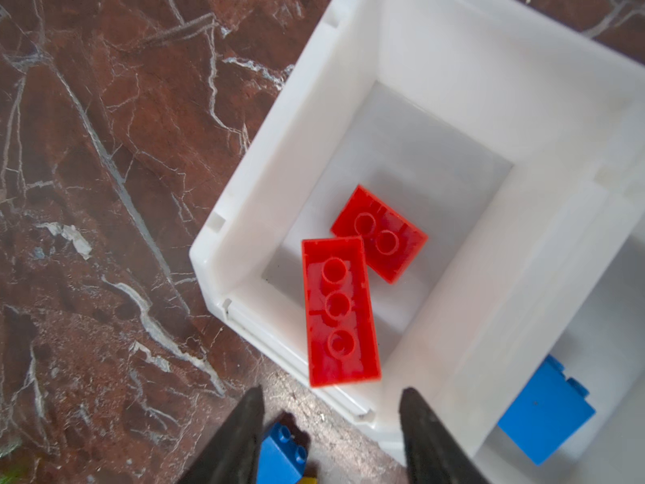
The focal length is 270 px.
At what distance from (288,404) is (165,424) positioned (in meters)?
0.097

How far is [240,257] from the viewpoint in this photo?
0.458 feet

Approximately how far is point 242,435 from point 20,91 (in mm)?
317

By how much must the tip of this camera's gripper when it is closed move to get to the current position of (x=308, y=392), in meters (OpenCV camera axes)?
(-0.013, 0.046, 0.092)

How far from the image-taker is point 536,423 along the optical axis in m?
0.132

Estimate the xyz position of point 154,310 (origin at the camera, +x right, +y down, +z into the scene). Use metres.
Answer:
(-0.126, 0.048, 0.207)

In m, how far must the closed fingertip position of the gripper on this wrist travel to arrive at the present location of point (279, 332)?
0.058

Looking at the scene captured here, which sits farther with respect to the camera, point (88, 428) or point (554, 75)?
point (88, 428)

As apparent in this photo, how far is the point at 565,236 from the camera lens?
9.2 centimetres

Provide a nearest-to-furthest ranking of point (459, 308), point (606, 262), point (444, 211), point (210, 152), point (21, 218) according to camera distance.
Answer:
point (606, 262)
point (459, 308)
point (444, 211)
point (210, 152)
point (21, 218)

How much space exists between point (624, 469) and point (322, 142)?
22.6 centimetres

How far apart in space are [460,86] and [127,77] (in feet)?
0.768

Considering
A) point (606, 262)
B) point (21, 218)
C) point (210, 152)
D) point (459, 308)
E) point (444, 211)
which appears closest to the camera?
point (606, 262)

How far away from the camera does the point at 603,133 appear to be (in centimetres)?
9.2

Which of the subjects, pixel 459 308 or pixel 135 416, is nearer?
pixel 459 308

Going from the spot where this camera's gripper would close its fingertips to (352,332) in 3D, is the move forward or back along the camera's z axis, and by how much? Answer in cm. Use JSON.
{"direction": "forward", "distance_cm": 2.2}

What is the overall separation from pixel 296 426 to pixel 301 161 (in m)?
0.165

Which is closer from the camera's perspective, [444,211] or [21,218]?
[444,211]

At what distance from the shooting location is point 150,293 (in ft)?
0.682

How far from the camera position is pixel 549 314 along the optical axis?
3.63 inches

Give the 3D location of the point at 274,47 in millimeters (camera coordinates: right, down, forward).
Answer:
(-34, -127, 192)

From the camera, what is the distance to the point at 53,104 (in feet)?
0.730

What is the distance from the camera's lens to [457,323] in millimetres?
114

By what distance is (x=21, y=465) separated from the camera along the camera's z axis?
8.97 inches

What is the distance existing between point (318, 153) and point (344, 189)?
3.3 cm

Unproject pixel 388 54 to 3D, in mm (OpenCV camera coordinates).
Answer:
(36, -94, 146)

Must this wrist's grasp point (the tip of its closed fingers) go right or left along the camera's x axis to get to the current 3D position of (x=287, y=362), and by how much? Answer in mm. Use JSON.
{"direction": "left", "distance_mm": 23}
